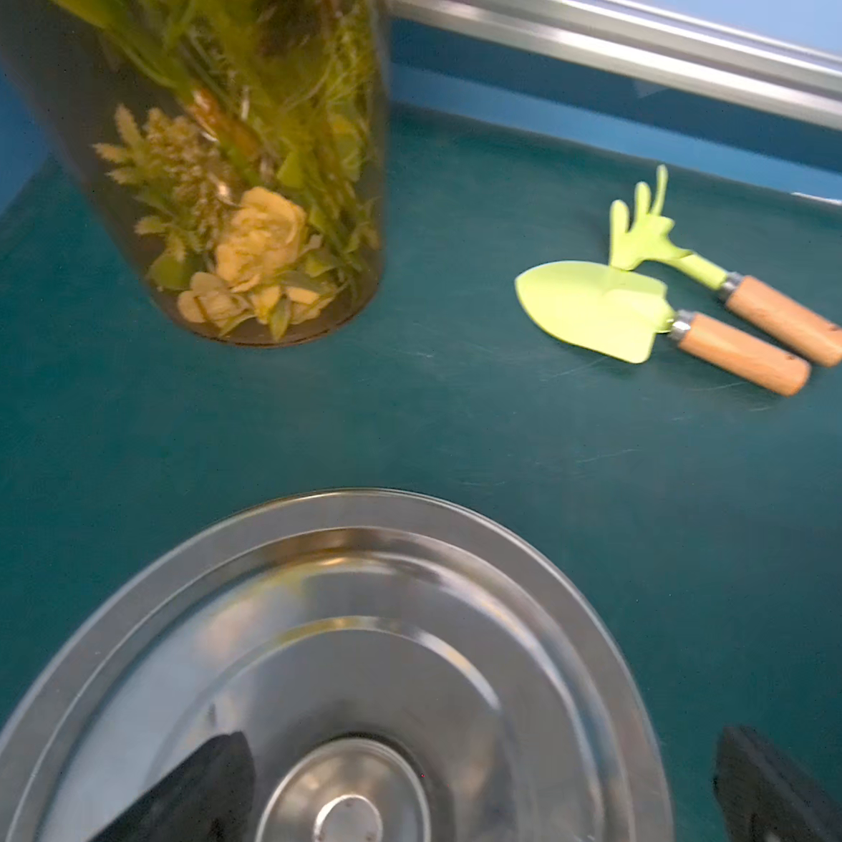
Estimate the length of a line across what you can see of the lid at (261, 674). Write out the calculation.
True size ≈ 23.2 cm
Edges: (42, 674), (628, 674)
Size in pixels = 628 − 42 = 586 px
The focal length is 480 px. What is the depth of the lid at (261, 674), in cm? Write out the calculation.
Distance = focal length × true size / size in pixels = 480 × 23.2 / 586 = 19.0 cm
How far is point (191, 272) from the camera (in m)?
0.219
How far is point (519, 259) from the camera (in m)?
0.318
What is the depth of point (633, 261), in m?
0.327
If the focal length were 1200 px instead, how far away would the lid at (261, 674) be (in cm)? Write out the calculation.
Distance = focal length × true size / size in pixels = 1200 × 23.2 / 586 = 47.5 cm
